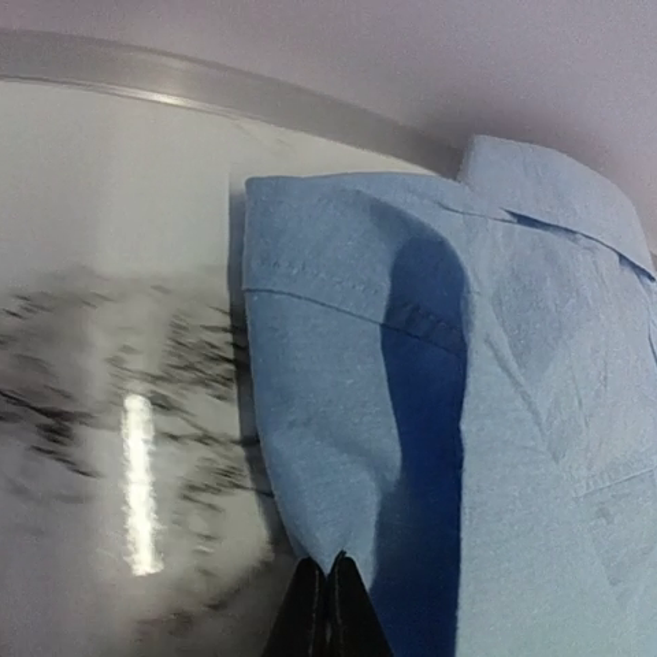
Q1. the move, not forward, that aims the claw at the collar? Give it in inches.
A1. 3.4 in to the right, 3.0 in up.

Q2. Sideways distance, fingertips to the blue cloth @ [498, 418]? Give it in inches.
A2. 1.9 in to the right.

Q3. Tell me the along-axis distance from the gripper's tips to the collar. Give it in inches.
A3. ~4.9 in.

Q4. What forward distance along the gripper's axis separates the fingertips from the blue cloth? Give it in inches.
A4. ~1.6 in.

